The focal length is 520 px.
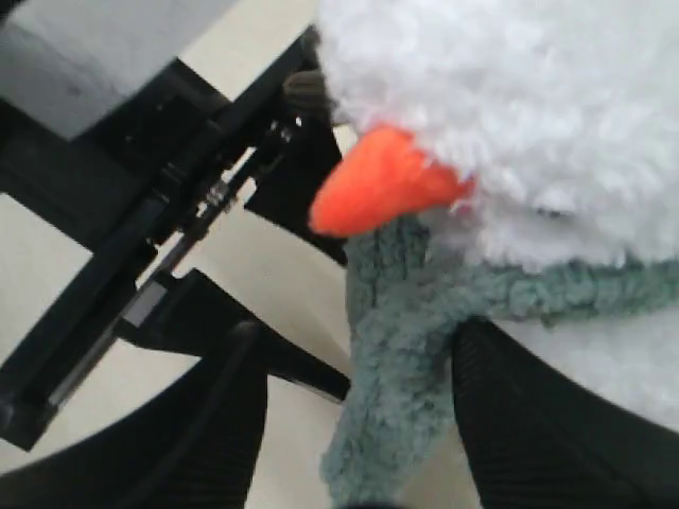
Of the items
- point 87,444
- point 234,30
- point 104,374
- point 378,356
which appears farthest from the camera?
point 234,30

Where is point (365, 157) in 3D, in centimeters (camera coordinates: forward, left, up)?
(9.4, -0.5, 1.4)

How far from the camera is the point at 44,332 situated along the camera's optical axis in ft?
0.42

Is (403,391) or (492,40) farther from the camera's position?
(403,391)

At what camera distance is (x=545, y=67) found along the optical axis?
0.08m

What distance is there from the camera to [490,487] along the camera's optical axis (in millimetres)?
94

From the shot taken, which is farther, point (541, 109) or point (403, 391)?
point (403, 391)

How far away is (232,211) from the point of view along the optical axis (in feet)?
1.17

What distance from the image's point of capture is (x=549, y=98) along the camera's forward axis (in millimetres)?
85

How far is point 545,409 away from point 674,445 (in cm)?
1.6

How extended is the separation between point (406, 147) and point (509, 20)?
2.5cm

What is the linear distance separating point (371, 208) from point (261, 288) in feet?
0.75

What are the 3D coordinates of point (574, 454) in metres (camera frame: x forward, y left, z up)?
(0.062, -0.028, -0.026)

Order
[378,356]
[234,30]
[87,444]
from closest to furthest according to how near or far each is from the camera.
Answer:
[87,444] < [378,356] < [234,30]

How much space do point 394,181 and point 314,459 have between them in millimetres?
198

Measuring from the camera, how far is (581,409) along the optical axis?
7.5 cm

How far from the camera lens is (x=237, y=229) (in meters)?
0.35

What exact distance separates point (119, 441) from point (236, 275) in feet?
0.86

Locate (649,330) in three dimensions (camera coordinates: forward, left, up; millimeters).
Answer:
(109, -64, -20)

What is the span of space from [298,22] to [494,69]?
0.36 metres

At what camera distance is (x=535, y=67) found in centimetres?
8.4

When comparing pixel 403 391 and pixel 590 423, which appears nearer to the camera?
pixel 590 423

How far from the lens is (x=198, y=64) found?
0.46m
